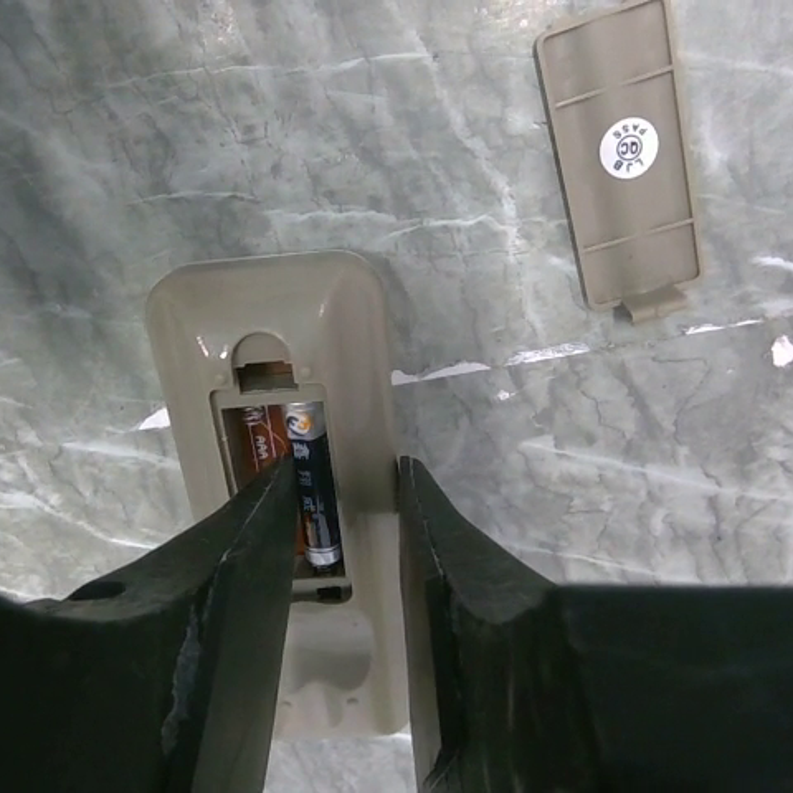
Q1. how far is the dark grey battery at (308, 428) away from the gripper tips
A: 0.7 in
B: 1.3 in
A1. A

